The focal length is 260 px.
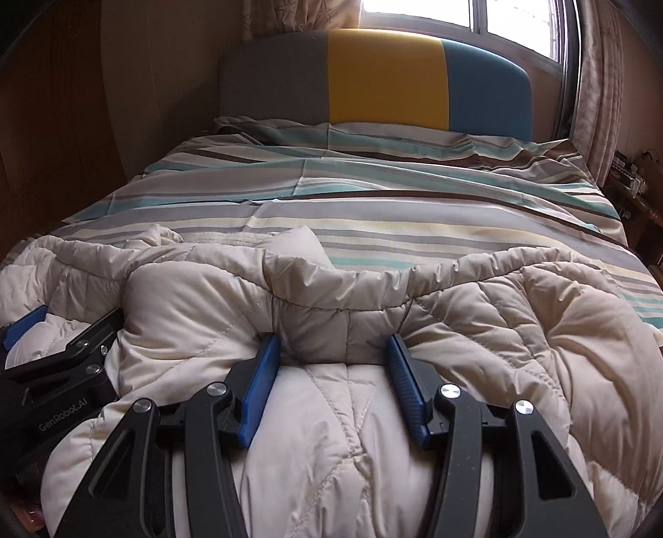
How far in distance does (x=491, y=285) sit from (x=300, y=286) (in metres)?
0.089

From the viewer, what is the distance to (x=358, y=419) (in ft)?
0.247

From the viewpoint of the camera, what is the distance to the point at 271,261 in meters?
0.117

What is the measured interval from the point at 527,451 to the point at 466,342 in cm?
5.7

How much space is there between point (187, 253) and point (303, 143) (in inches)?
24.60

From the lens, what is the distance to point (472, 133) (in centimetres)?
66.8

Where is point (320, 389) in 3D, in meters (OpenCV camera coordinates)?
(-0.004, 0.044, 0.090)

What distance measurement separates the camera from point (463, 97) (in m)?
0.616

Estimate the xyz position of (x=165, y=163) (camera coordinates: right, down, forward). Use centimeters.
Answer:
(-39.8, -25.7, 50.4)

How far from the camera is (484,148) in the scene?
0.623 meters

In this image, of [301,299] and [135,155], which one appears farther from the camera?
[135,155]

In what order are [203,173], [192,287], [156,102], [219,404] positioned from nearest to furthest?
[219,404], [192,287], [203,173], [156,102]

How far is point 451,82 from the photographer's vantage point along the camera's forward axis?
1.964ft

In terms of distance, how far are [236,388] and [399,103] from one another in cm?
81.5

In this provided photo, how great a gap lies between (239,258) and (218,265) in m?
0.011

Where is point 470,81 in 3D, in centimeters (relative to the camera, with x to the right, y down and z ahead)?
(43.5, -59.9, 58.8)

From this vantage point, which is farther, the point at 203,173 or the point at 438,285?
the point at 203,173

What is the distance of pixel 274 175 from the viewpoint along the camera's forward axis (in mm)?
424

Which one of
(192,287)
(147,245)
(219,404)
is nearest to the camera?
(219,404)

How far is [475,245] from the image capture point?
20.8 centimetres

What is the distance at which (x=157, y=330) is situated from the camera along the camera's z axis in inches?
3.58

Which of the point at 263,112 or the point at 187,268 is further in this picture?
the point at 263,112

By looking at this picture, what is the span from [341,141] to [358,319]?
0.647 m
